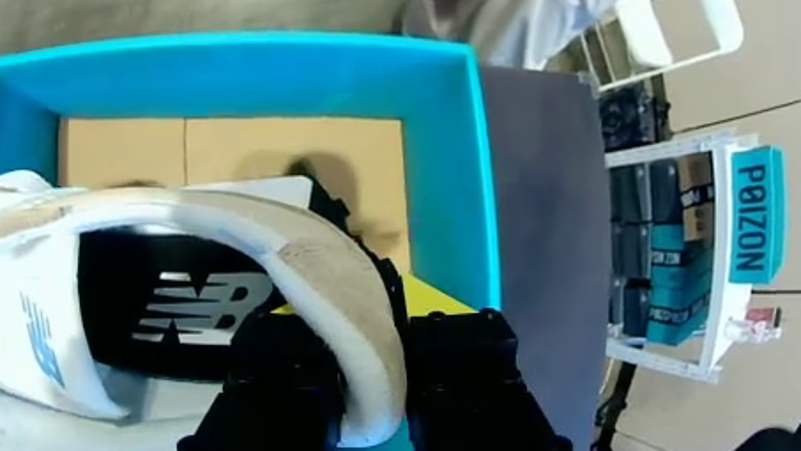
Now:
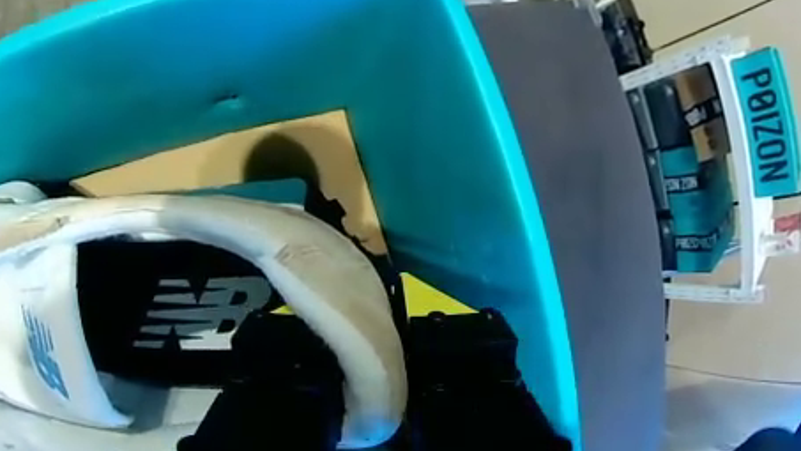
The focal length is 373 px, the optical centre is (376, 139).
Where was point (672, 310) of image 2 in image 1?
[635, 378]
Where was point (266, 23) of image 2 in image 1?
[387, 66]
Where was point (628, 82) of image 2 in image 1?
[636, 156]
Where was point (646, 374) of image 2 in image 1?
[579, 386]
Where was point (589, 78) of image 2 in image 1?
[575, 138]
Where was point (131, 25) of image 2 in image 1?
[332, 52]
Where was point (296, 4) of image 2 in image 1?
[403, 62]
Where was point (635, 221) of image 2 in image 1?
[590, 253]
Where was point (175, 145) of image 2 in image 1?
[295, 113]
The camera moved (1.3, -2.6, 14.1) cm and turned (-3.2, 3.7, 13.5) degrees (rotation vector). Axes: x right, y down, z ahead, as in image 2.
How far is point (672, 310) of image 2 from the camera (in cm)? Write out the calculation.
Match in image 1: (635, 378)
Lens distortion: too large to triangulate
Depth ≈ 129.0 cm
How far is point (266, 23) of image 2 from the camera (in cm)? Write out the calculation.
Match in image 1: (387, 66)
Lens distortion: too large to triangulate
Depth ≈ 11.7 cm
